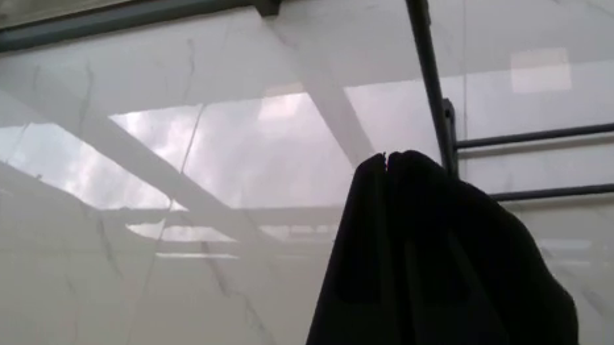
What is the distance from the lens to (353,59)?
49.56 inches

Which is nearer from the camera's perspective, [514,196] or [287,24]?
[514,196]

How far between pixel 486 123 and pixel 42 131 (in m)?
1.508

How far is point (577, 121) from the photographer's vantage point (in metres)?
0.920

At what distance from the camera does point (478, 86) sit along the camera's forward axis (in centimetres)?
106.1

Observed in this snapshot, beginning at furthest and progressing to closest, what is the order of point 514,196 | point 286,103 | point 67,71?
point 67,71 → point 286,103 → point 514,196

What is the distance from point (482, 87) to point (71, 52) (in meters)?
1.609

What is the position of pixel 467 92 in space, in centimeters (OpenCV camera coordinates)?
(41.0, -20.3, 106.6)

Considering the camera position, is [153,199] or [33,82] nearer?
[153,199]

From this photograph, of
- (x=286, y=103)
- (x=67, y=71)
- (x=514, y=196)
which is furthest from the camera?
(x=67, y=71)

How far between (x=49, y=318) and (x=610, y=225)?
1367 millimetres

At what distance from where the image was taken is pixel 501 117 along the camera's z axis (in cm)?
99.7

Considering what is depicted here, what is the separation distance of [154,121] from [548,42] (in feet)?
3.866

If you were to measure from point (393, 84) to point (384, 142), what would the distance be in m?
0.189

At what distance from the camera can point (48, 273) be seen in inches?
50.04

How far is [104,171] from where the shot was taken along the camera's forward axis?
140.0cm

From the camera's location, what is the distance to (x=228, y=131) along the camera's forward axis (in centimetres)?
129.3

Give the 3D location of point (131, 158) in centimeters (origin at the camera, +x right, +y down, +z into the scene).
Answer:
(-53.7, -4.1, 138.6)

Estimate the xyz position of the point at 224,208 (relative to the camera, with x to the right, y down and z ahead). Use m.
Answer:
(-0.212, 0.097, 1.159)

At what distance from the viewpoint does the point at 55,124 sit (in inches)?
63.95

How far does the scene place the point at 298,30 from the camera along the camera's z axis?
4.609 feet

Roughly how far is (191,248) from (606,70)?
3.635 ft
